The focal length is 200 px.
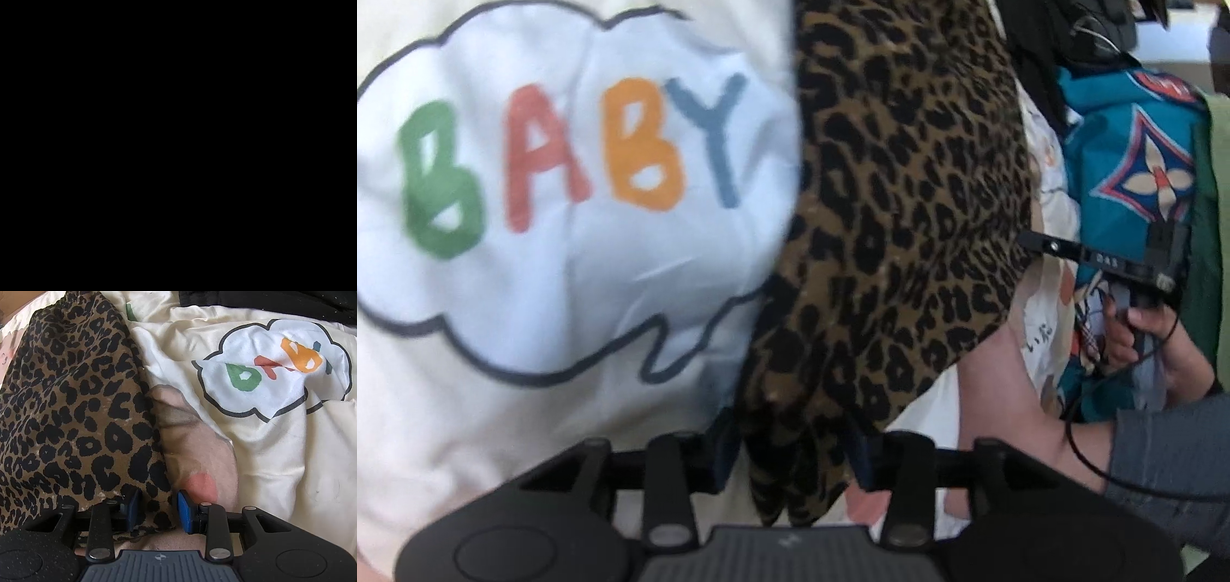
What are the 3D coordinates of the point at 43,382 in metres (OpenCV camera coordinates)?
(-0.170, -0.071, 0.210)

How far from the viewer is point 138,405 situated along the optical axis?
164mm

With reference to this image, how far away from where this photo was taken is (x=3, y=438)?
0.713 feet

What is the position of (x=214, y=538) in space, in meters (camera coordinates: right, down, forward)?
(0.013, 0.036, 0.065)

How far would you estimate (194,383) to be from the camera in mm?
160

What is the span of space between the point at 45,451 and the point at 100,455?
7.5 cm

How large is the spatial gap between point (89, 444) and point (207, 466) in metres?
0.10

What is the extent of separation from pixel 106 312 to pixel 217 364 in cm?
14.9

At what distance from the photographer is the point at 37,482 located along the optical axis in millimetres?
178

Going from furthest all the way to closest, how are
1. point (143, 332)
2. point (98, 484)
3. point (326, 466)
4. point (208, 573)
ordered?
point (143, 332), point (98, 484), point (326, 466), point (208, 573)

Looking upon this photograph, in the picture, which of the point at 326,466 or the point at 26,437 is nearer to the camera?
the point at 326,466

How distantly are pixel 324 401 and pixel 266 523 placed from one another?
121 mm

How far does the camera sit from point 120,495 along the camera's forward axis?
155 millimetres

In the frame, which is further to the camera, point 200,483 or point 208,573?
point 200,483

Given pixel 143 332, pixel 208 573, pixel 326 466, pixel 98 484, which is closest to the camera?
pixel 208 573

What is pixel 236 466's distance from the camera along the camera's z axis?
0.467 ft

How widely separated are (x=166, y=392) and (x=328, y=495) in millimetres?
157

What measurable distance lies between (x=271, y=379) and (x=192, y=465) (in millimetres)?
94

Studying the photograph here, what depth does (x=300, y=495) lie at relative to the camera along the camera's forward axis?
128mm

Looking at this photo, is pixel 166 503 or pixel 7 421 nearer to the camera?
pixel 166 503

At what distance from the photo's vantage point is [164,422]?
0.557 ft

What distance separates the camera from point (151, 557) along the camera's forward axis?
5.5cm

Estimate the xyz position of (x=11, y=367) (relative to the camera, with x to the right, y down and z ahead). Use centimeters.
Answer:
(-28.7, -12.5, 25.0)
